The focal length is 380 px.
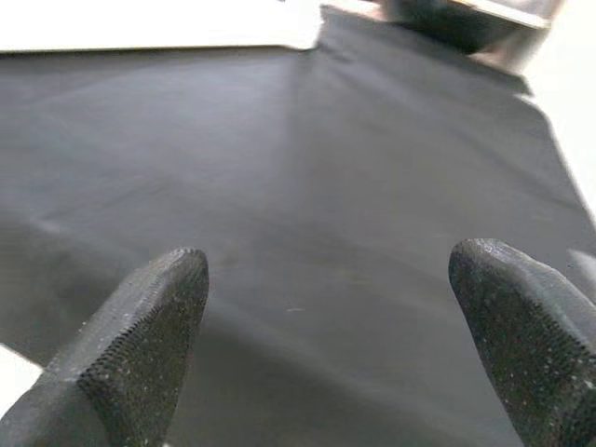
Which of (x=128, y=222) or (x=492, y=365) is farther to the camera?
(x=128, y=222)

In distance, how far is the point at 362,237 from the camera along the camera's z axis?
10.07 inches

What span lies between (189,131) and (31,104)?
11.2cm

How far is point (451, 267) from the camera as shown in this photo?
0.101 m

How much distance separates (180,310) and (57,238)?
0.506 ft

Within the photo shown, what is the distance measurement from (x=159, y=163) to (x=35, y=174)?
0.236ft

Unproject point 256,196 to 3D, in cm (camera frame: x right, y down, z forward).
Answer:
(-2.9, -1.5, 26.1)

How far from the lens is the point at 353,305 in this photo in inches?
8.21

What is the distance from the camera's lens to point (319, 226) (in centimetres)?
25.3

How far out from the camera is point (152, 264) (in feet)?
0.279

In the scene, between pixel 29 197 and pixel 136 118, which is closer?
pixel 29 197

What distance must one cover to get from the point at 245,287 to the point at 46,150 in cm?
16.0

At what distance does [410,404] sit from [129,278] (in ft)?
0.478

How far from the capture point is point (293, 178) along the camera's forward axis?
290 mm

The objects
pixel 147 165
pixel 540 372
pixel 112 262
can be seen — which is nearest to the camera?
pixel 540 372

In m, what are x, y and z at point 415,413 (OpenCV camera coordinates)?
(0.053, 0.087, 0.169)

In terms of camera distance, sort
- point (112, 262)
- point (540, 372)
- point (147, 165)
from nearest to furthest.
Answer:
point (540, 372), point (112, 262), point (147, 165)

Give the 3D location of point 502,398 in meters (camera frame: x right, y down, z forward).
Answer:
(0.042, 0.037, 0.077)

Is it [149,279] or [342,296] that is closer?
[149,279]

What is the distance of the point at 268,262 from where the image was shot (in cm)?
21.9

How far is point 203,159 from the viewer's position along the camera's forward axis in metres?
0.278

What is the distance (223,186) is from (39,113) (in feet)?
0.472

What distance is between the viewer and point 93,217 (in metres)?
0.209
